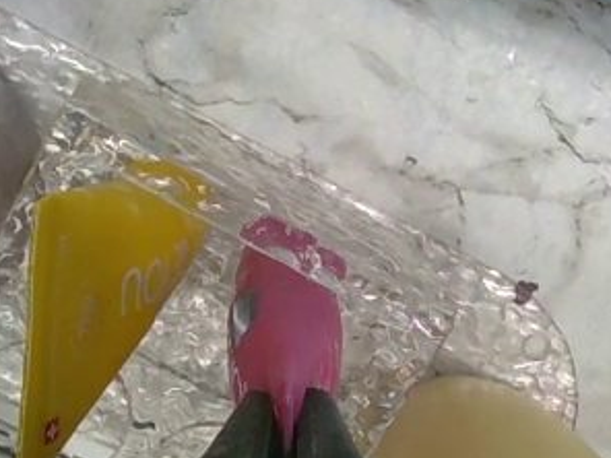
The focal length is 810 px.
Find the distance between the marble tabletop seen at (444, 93) and the camera.
Answer: Around 263 millimetres
How far does the camera sit from the pink tube seen at (285, 320)?
Answer: Around 168 millimetres
If you stretched a string from the marble tabletop seen at (444, 93) straight to the pink tube seen at (285, 320), how long would it be?
Answer: Around 124 millimetres
Along the viewing direction, how far away is the spot at (537, 29)?
Answer: Around 261 millimetres
What depth does the camera see the yellow tube seen at (93, 300) at?
Answer: Around 143 millimetres
From where this photo was taken, how far away is the spot at (570, 27)?
Answer: Around 261 millimetres
Is the spot at (23, 11) at less than 400 millimetres from the camera?
Answer: Yes
